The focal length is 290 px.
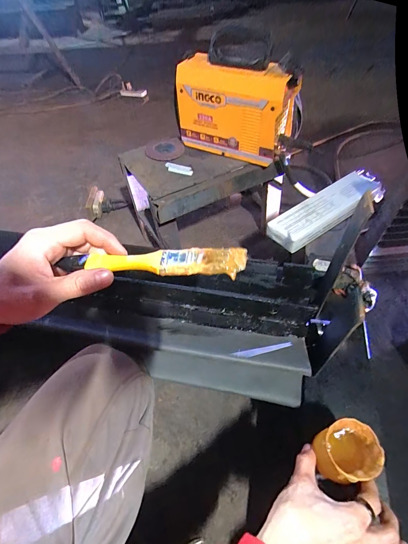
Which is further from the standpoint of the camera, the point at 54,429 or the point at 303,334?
the point at 303,334

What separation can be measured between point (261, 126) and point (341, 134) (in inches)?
34.24

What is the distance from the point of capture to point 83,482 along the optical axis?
1.012 feet

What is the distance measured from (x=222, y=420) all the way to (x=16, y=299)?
508 mm

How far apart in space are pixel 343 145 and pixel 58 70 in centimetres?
203.8

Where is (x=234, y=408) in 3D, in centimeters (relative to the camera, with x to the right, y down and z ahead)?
(6.5, 29.0, 60.9)

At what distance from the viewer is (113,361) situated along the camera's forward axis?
382 millimetres

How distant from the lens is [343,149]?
1241mm

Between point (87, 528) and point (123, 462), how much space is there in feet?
0.224

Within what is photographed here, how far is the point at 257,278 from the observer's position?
46.2 cm

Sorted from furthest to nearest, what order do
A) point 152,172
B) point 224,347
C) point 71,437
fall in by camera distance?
point 152,172 > point 224,347 > point 71,437

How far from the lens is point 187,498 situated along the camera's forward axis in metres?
0.531

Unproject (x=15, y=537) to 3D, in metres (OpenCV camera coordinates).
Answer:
(-0.171, 0.241, 0.260)

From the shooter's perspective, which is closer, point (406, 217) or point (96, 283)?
point (96, 283)

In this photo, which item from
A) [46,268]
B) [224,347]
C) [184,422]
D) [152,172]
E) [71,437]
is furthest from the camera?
[152,172]

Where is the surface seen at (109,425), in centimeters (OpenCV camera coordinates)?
(-11.2, 18.4, 34.2)

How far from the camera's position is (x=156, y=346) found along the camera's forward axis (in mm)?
410

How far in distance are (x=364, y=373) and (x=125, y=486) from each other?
0.369m

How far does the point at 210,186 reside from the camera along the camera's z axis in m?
0.662

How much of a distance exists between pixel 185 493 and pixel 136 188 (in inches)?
27.83

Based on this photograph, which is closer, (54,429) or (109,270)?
(109,270)

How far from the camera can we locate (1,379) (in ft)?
2.211

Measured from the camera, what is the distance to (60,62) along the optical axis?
6.541ft
